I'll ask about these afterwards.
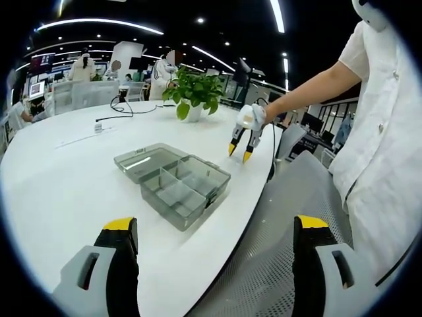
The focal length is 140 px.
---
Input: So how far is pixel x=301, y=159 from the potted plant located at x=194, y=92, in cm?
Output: roughly 60.8 cm
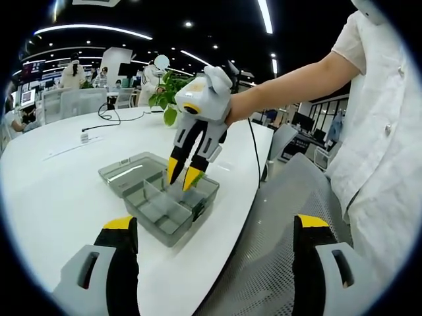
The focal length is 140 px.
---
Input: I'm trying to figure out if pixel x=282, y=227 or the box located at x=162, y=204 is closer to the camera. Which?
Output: pixel x=282, y=227
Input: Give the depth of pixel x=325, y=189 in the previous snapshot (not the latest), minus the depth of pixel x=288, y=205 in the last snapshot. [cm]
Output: -4.2 cm
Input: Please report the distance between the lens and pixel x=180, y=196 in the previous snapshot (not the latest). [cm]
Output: roughly 27.4 cm
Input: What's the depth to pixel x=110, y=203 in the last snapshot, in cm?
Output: roughly 20.9 cm
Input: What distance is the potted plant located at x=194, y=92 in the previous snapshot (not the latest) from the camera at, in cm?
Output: roughly 68.1 cm
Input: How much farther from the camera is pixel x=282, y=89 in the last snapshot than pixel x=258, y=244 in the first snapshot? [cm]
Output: 3.1 cm
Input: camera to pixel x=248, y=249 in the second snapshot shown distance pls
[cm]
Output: roughly 19.8 cm
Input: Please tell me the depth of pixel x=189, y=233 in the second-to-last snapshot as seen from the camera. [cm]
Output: roughly 20.7 cm
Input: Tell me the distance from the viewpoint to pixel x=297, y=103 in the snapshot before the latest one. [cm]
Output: roughly 36.3 cm
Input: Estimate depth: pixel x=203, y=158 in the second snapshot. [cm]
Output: roughly 22.4 cm
